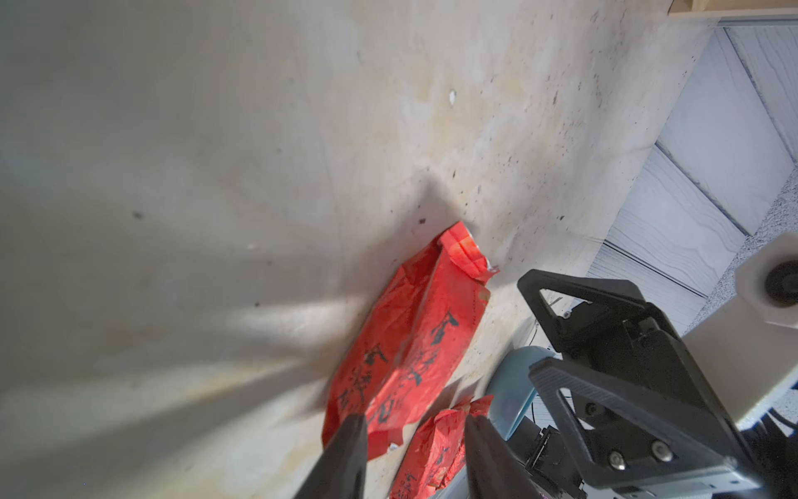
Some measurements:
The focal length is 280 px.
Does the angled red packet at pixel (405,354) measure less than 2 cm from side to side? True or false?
False
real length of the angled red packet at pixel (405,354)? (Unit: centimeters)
About 7.5 cm, I think.
